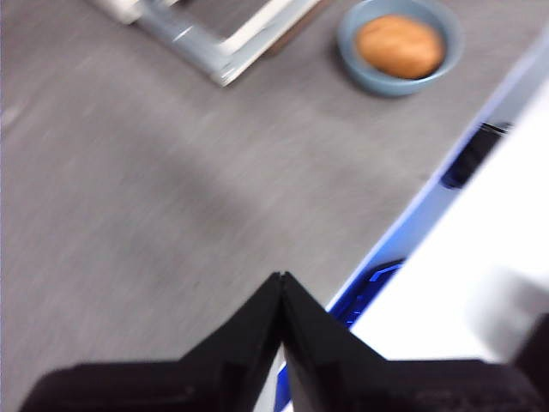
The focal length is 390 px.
Question: How long would a straight line from the table at 153,188 to the spot at 390,161 be?
Answer: 264 millimeters

Question: Distance from camera to the spot at 491,47: does it exceed 790 millimeters?
Answer: no

Question: At what distance from the camera does the table at 153,188 appear?
Answer: 431 millimeters

Question: What's nearer the camera in this picture, the spot at 390,161 or the spot at 328,320?
Answer: the spot at 328,320

Question: What's the depth to the spot at 346,371?
Answer: 55 millimeters

Question: Give me the depth of the spot at 164,336.
Answer: 380 millimeters

Question: Can you estimate how far the spot at 310,160 is from the spot at 346,371?
Answer: 389 millimeters

Question: I'd like the distance from the camera to the spot at 310,160.
Answer: 436 millimeters

